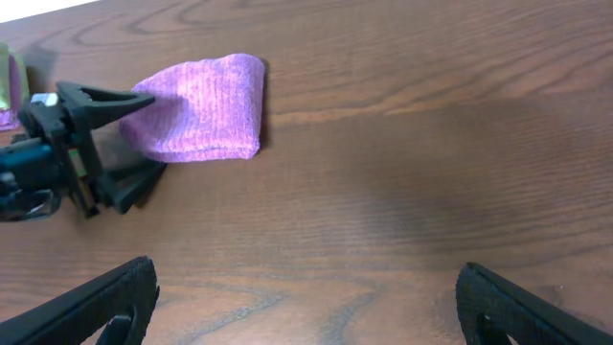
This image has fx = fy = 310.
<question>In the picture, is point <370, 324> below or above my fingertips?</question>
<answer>below</answer>
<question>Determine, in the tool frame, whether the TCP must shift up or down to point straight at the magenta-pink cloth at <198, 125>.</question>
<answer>down</answer>
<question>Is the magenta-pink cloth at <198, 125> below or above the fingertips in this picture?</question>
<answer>above</answer>
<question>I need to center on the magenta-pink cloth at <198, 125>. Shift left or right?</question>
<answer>left</answer>
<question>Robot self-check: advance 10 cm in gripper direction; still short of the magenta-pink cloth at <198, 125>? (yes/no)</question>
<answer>yes</answer>
